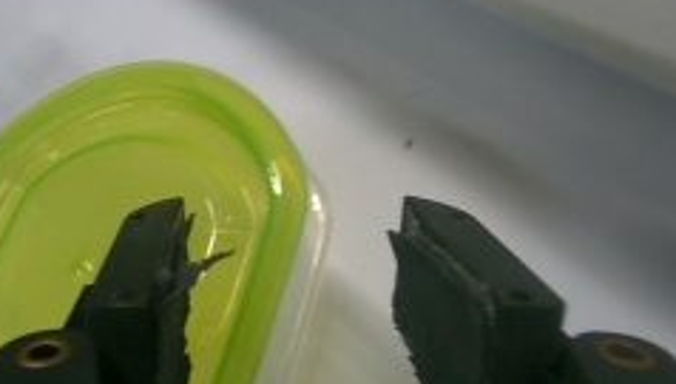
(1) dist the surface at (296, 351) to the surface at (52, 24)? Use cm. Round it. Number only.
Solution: 21
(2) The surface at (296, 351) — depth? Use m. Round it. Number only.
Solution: 0.17
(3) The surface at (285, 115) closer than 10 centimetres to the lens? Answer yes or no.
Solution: no
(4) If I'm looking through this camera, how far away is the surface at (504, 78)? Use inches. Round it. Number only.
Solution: 7
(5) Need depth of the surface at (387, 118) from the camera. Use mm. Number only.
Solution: 194
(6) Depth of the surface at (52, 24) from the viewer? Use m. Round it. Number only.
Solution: 0.28
